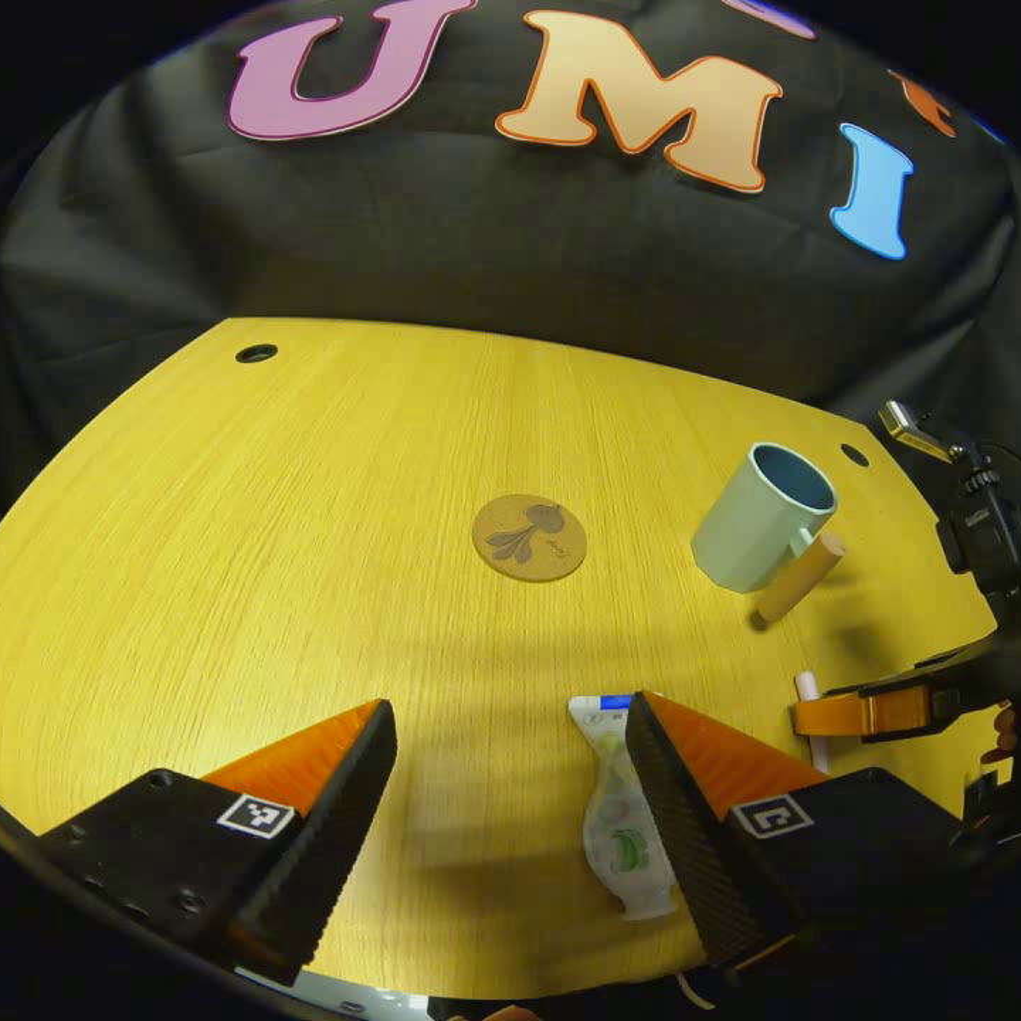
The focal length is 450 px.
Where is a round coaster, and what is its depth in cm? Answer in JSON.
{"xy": [525, 529], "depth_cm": 32.0}
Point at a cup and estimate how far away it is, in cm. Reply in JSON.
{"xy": [772, 512], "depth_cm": 25.3}
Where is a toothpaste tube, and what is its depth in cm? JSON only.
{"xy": [626, 855], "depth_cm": 15.1}
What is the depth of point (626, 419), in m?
0.471
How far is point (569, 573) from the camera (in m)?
0.301
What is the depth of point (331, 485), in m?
0.323
